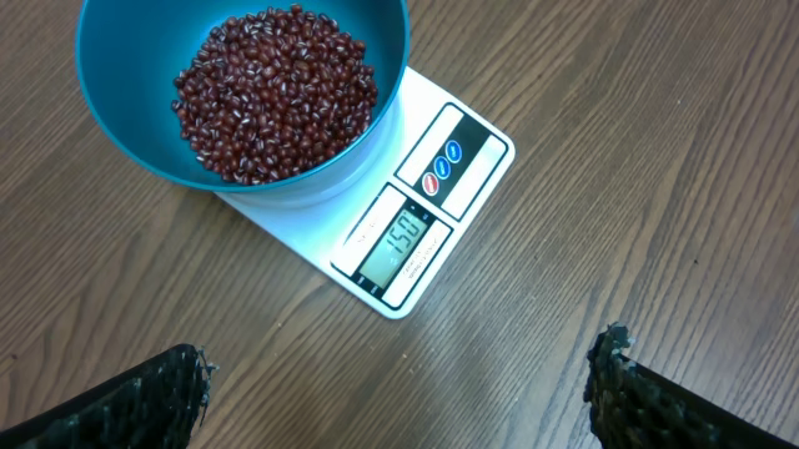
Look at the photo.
What is the longest measurement of the display at (392, 250)? In mm, please. A rough figure will do. Digits only.
=> 51
How broad is the display at (392, 250)? In mm, please. A rough figure will do. Digits only.
=> 21
Estimate the camera's range to the bowl. In mm, please. A rough figure will do. Digits only.
=> 232
